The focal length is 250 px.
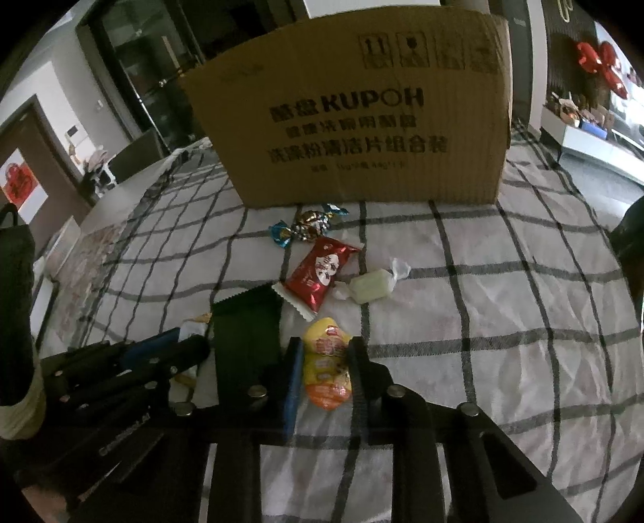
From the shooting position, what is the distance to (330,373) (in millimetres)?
115

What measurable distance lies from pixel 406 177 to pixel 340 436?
0.567ft

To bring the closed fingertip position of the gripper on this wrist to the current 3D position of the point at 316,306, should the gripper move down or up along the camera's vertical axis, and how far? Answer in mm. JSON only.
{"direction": "up", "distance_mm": 19}

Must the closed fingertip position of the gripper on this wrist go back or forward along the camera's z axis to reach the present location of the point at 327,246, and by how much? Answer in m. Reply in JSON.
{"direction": "forward", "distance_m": 0.030}

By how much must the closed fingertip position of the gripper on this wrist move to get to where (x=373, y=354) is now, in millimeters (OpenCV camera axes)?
(25, 6, 1)

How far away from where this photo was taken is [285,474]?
10.0 cm

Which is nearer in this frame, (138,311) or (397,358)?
(397,358)

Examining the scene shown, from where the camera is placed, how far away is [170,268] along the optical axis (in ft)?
0.74

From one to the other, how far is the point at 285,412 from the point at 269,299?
0.10 m

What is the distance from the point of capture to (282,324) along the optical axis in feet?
0.51

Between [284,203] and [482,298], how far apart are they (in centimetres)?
17.8

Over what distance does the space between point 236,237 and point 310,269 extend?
10.4 cm

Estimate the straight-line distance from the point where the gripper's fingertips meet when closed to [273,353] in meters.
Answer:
0.03

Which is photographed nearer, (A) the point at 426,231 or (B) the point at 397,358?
(B) the point at 397,358

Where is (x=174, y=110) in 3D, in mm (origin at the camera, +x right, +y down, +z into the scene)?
(-1049, -1151, 1187)

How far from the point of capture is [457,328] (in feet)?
0.41

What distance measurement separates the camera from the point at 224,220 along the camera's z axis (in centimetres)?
24.3

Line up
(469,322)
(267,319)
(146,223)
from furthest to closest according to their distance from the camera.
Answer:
(146,223)
(267,319)
(469,322)

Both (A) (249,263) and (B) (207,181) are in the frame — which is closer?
(A) (249,263)

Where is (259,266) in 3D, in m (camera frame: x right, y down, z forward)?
(-0.053, -0.008, 0.190)

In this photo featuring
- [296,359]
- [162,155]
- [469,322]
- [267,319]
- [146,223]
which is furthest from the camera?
[162,155]

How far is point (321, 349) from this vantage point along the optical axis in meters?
0.12

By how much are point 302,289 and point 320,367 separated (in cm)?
5.0

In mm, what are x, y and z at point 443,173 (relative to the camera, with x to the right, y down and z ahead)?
(84, -74, 152)

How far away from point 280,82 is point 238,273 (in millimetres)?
147

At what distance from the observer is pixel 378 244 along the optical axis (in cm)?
17.3

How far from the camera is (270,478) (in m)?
0.10
